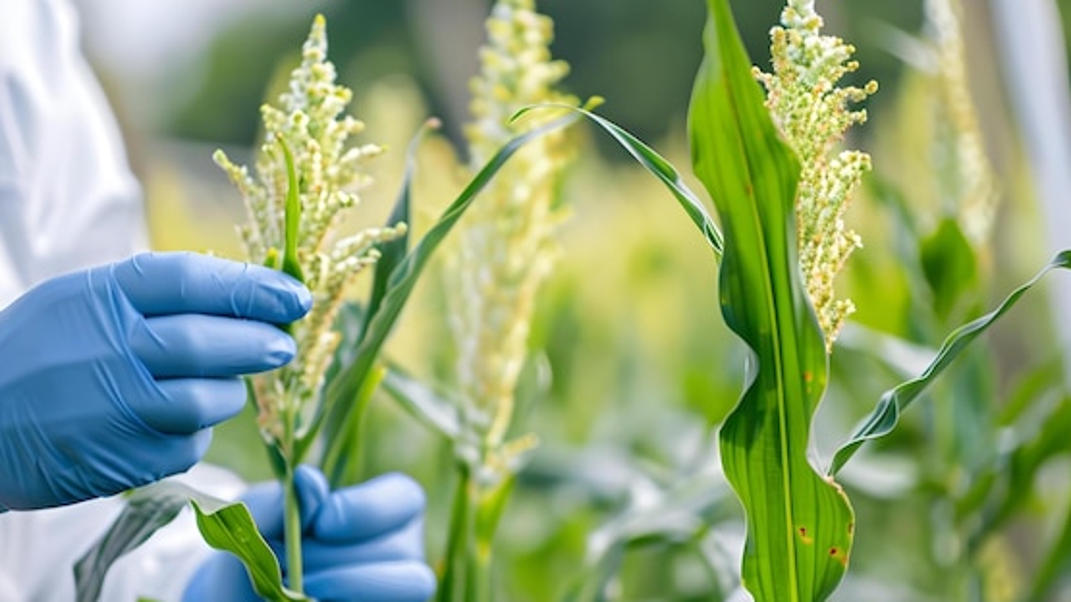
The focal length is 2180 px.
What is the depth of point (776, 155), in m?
0.716
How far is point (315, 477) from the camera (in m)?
0.913
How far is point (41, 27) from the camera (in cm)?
118.7
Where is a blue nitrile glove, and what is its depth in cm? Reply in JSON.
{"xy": [334, 575], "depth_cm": 96.5}
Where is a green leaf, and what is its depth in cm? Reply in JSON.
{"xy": [406, 284], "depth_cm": 84.1}
